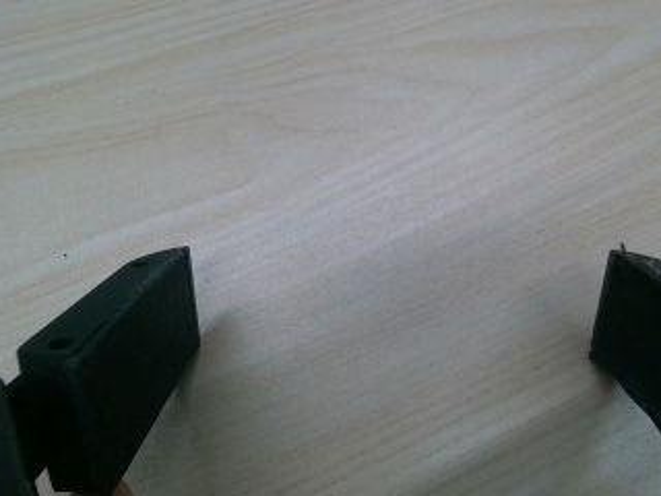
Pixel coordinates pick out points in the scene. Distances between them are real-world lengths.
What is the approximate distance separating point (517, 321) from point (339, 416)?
0.150 feet

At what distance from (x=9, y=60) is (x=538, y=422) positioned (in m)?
0.185

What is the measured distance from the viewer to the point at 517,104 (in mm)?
129

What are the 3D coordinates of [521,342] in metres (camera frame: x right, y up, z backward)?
(0.043, -0.021, -0.099)

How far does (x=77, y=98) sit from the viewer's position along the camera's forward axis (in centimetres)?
14.0

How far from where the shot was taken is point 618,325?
0.246ft

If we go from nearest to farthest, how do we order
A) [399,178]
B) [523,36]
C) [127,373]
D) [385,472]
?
[127,373]
[385,472]
[399,178]
[523,36]

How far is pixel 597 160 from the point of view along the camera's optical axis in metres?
0.119

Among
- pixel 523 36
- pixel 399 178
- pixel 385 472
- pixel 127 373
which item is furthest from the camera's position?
pixel 523 36

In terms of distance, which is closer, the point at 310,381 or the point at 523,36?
the point at 310,381

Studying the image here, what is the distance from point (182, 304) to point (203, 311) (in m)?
0.022

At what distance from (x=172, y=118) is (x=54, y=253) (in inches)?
1.92

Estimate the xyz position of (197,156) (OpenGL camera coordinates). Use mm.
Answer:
(-37, 26, -127)

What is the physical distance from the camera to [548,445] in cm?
9.0

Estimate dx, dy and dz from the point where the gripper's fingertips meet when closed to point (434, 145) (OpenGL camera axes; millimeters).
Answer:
(13, 36, -12)

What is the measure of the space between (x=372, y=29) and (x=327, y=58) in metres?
0.020

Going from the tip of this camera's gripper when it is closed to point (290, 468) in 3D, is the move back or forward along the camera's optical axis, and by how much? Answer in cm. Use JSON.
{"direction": "back", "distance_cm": 2.2}

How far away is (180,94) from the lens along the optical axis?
138mm

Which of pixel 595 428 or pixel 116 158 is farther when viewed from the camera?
pixel 116 158

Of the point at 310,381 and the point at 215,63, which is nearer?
the point at 310,381

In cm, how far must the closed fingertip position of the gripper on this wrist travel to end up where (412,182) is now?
2.6

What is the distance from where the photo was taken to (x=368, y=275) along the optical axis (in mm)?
108

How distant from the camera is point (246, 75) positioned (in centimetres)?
14.1

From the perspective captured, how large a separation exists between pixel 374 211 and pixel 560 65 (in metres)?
0.080

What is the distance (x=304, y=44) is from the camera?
5.74 inches

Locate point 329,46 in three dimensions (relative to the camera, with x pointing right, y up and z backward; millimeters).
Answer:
(0, 65, -144)

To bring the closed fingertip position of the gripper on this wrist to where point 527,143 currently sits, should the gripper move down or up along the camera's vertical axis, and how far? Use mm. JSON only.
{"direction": "up", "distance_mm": 37}
